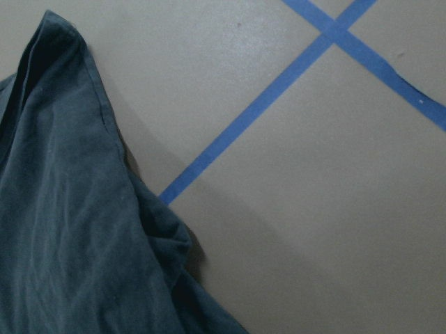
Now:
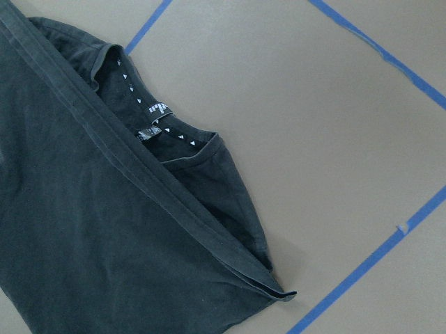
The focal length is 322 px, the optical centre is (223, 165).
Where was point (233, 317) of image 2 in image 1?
out of view
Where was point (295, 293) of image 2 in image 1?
out of view
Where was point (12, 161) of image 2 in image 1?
out of view
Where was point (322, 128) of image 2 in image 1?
out of view
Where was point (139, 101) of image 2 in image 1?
out of view
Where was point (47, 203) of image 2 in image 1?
out of view
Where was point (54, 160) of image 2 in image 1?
out of view
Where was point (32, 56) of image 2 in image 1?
out of view
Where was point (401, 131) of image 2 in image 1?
out of view
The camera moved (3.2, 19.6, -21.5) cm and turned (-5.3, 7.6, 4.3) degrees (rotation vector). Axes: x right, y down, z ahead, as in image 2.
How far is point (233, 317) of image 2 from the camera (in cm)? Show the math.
Match in image 1: out of view, so can't triangulate
Depth ≈ 37.0 cm
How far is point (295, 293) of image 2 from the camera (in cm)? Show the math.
Match in image 1: out of view, so can't triangulate
Depth ≈ 35.6 cm
